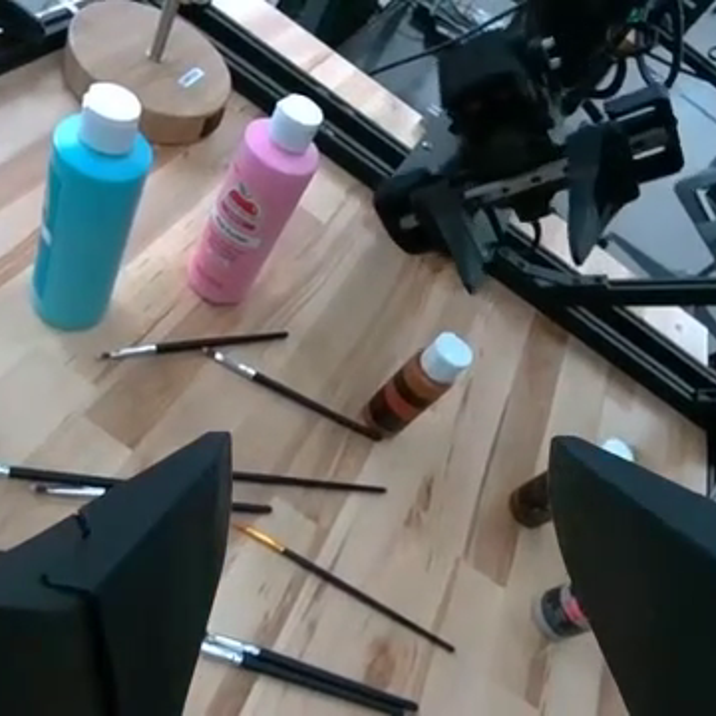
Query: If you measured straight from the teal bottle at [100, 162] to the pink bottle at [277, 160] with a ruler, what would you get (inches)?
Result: 4.2 in
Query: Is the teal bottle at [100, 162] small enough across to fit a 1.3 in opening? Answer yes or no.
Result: No
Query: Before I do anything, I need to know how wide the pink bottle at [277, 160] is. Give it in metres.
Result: 0.046 m
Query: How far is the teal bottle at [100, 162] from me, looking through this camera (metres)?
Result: 0.322 m
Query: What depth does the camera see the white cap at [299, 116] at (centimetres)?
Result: 37.6 cm
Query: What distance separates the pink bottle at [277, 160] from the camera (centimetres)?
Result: 38.6 cm
